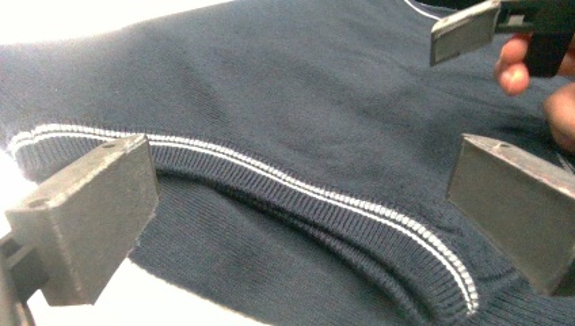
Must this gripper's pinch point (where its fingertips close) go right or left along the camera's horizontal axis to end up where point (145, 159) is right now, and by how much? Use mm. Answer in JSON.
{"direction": "left", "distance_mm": 41}

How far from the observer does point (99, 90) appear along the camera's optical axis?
18.3 centimetres

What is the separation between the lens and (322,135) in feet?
0.636

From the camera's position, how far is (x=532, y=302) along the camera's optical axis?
0.392ft

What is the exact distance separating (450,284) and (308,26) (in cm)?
28.2

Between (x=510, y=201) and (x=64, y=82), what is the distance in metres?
0.221

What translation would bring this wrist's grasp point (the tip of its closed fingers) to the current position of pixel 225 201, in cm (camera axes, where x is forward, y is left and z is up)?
(3.3, 3.4, -2.3)

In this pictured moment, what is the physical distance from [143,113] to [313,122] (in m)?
0.110

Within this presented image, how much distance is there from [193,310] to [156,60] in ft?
0.588

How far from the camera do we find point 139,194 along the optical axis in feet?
0.238

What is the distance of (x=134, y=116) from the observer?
177 millimetres

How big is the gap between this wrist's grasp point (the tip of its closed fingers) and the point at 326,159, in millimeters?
71

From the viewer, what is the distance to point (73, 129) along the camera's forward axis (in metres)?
0.143

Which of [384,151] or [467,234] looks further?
[384,151]

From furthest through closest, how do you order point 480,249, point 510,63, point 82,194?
point 510,63, point 480,249, point 82,194

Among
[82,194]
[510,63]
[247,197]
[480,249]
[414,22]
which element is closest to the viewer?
[82,194]

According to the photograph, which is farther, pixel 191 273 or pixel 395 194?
pixel 395 194

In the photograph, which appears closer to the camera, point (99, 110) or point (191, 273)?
point (191, 273)

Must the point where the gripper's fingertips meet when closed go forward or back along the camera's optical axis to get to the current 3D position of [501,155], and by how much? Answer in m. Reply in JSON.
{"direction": "back", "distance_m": 0.051}

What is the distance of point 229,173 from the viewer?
0.144 metres

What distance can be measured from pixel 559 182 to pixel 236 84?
7.96 inches

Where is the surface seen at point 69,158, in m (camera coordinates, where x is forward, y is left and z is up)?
(0.132, 0.099, 0.002)

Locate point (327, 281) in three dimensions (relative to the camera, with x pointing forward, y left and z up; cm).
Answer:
(12.3, -1.7, -5.0)

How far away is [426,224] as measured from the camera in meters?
0.129

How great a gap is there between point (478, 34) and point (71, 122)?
22.4cm

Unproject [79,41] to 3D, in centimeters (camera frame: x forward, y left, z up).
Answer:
(20.6, 14.7, 8.6)

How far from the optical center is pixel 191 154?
149mm
